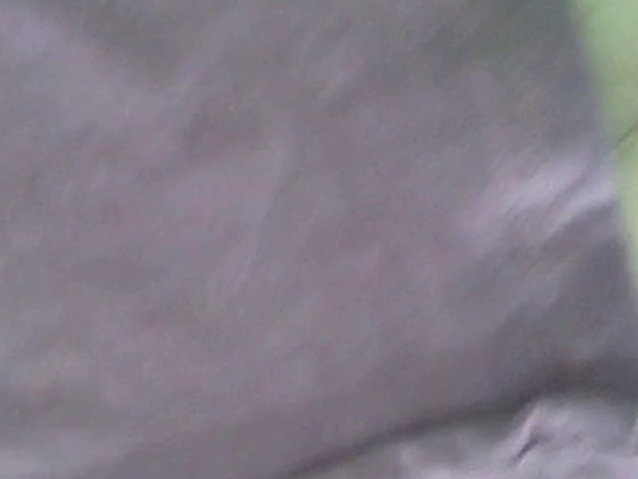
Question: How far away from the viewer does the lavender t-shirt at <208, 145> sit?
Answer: 17.7 centimetres

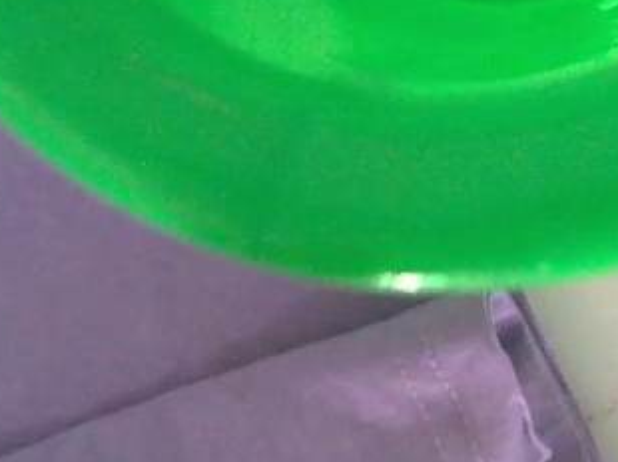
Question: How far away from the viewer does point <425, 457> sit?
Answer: 18.2 centimetres

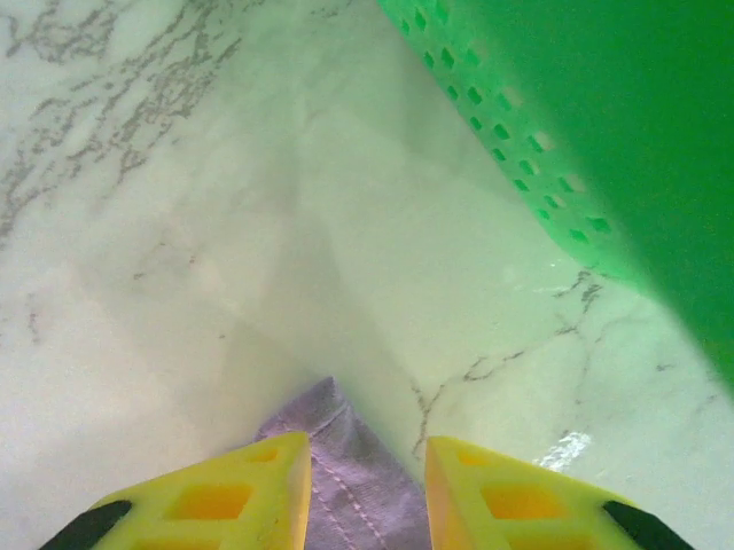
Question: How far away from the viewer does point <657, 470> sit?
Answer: 11.5 centimetres

